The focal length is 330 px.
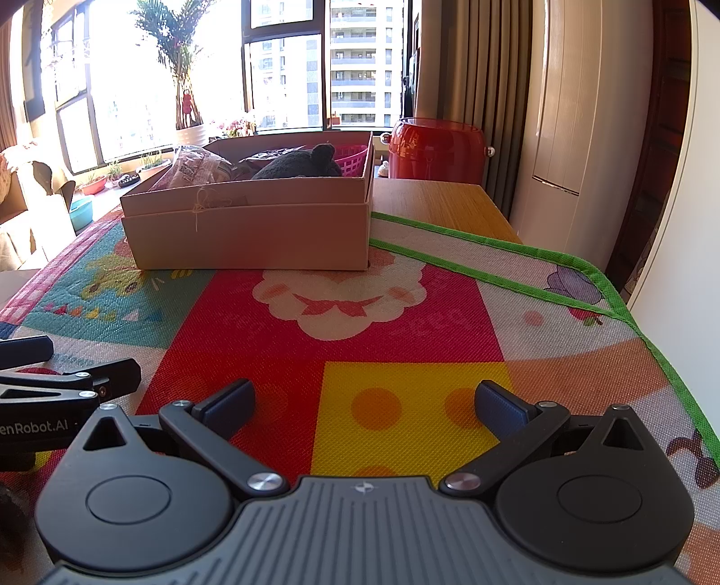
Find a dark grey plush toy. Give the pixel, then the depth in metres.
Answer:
(299,164), 0.233 metres

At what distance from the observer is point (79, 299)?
208 mm

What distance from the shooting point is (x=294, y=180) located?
0.641 feet

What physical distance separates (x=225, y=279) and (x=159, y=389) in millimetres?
101

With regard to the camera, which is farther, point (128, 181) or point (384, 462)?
point (128, 181)

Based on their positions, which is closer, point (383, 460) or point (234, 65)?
point (383, 460)

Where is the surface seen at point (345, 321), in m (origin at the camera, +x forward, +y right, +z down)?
(0.193, -0.011, 0.010)

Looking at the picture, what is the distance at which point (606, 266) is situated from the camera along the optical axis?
2.744 feet

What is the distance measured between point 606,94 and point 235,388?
86.1 centimetres

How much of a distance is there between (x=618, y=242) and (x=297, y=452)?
1.041m

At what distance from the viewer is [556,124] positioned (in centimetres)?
62.1

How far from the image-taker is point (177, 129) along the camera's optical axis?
6.948 ft

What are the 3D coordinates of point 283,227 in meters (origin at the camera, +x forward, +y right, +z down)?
(0.213, -0.053, -0.050)

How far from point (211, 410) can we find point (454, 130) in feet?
2.697

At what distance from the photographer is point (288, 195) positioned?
20.0 centimetres

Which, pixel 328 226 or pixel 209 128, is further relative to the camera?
pixel 209 128

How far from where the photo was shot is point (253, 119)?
2340 mm

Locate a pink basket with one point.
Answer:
(353, 158)

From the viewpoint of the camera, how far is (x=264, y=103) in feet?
7.990
